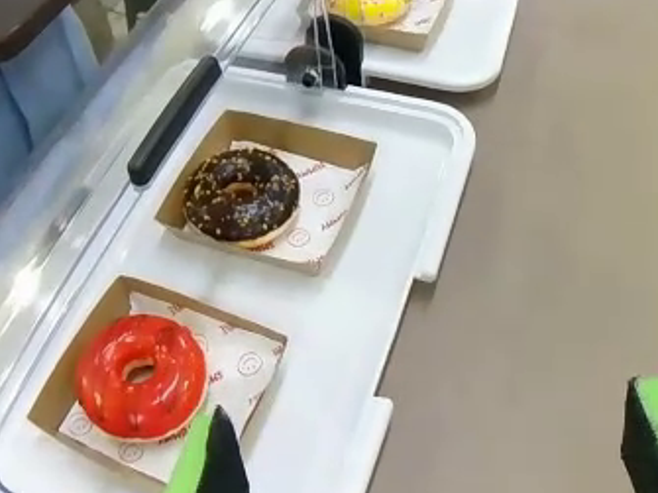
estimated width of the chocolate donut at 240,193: 88 millimetres
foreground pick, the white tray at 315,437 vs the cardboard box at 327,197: the white tray
